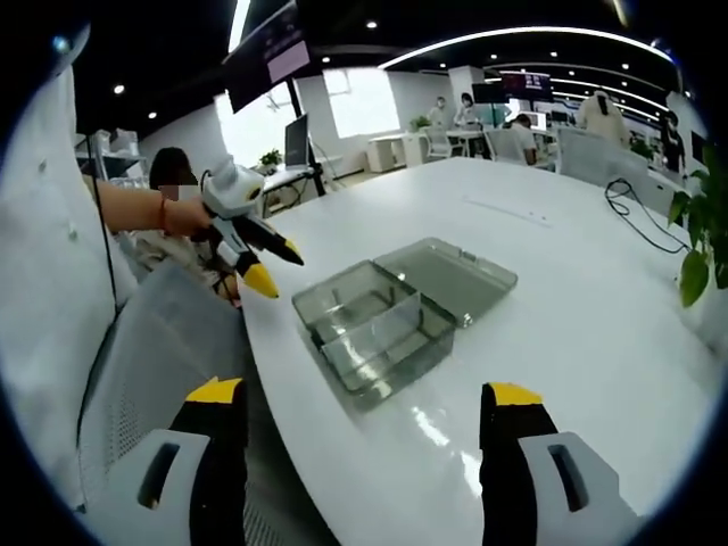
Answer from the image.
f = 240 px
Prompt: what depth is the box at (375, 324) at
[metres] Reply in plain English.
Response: In this image, the depth of the box at (375, 324) is roughly 0.22 metres.

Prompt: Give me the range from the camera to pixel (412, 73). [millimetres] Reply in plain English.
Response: The depth of pixel (412, 73) is 4334 millimetres.

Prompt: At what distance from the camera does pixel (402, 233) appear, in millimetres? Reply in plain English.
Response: From the lens, pixel (402, 233) is about 471 millimetres away.

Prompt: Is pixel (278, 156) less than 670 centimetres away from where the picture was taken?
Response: yes

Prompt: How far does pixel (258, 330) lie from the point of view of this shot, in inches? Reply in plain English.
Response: The distance between the lens and pixel (258, 330) is 13 inches.

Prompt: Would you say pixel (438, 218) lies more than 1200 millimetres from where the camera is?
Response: no

